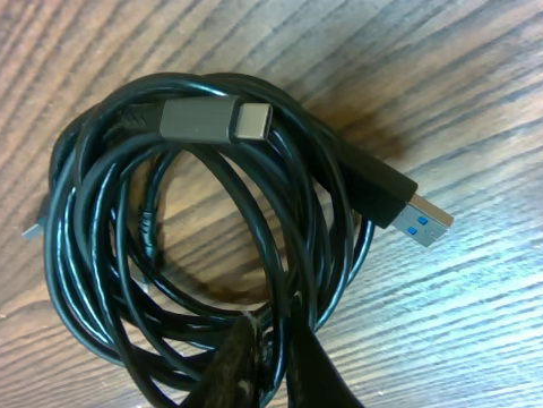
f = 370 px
Question: Of pixel <516, 253> and pixel <149, 166>, which sits deeper in the scene?
Answer: pixel <149, 166>

Question: What's the z-distance of pixel <517, 373> from the camera in inches?
Answer: about 5.3 inches

Question: How far is pixel <151, 339> from where the picture was taken in inches?
Answer: about 5.1 inches

Question: Between pixel <149, 166> and pixel <126, 312>, how far is it in inches?
Answer: about 2.1 inches

Question: How far does pixel <126, 312> lie from the point of view of this shot in inches?
Answer: about 5.3 inches

Question: Let me check the distance from pixel <43, 58> to pixel <517, 373>. (in inches)
Answer: about 8.3 inches

